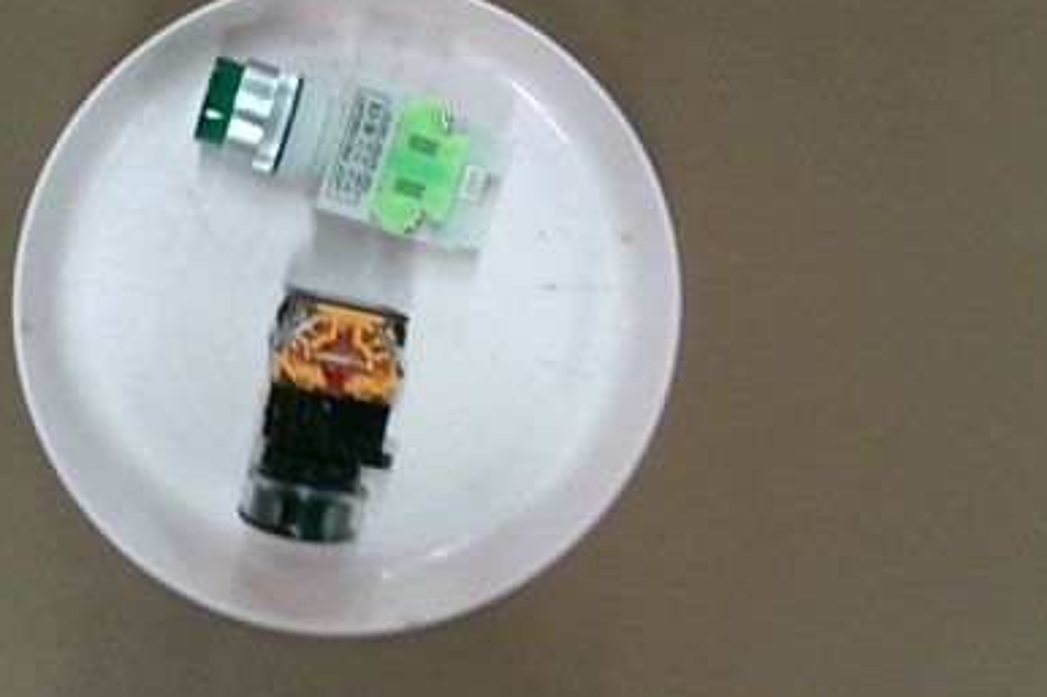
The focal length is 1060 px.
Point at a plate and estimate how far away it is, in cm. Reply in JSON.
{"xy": [142, 367], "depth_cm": 29.6}
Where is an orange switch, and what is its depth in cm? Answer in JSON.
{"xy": [329, 413], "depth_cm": 28.6}
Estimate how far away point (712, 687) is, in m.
0.353
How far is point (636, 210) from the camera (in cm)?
31.4
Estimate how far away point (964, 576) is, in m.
0.369
